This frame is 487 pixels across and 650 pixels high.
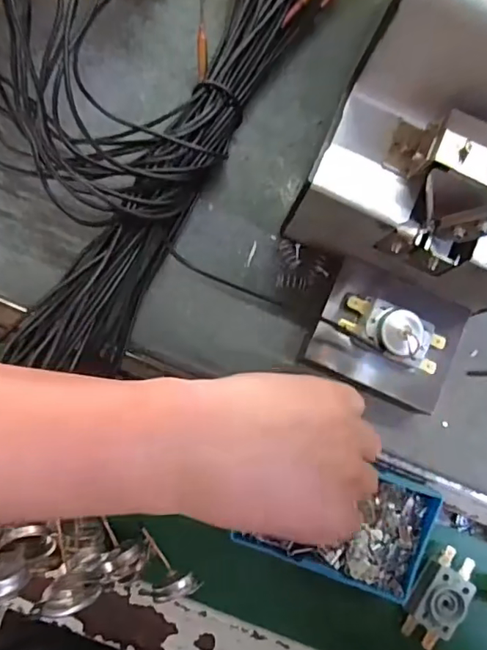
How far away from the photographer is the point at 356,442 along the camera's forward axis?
255 mm

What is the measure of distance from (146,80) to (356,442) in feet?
0.83

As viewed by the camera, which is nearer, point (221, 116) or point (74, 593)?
point (74, 593)

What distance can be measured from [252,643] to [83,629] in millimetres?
103

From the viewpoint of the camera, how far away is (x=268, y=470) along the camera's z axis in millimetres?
220

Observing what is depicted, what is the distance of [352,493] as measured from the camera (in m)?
0.25

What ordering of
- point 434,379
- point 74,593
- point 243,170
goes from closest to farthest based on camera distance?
point 74,593 → point 434,379 → point 243,170

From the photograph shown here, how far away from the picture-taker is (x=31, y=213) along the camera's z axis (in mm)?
308

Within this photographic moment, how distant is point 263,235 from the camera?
319 millimetres

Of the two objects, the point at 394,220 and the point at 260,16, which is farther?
the point at 260,16

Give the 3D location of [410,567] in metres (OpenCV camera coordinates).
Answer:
(0.102, 0.148, 0.315)

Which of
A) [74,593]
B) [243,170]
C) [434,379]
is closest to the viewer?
[74,593]

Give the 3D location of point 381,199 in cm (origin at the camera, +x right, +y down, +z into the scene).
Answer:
(6.6, -6.0, 24.5)

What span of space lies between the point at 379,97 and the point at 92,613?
0.33 meters

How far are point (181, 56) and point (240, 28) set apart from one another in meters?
0.05

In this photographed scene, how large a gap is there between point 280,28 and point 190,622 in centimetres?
36.5

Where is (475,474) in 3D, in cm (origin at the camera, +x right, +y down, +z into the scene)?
(14.5, 9.3, 32.2)

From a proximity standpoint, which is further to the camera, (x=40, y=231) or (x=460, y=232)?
(x=40, y=231)

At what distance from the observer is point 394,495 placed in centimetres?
32.3

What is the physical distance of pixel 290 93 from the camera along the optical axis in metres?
0.34

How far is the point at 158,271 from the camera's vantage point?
304 millimetres

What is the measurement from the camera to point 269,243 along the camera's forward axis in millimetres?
318

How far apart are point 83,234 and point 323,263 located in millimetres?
147
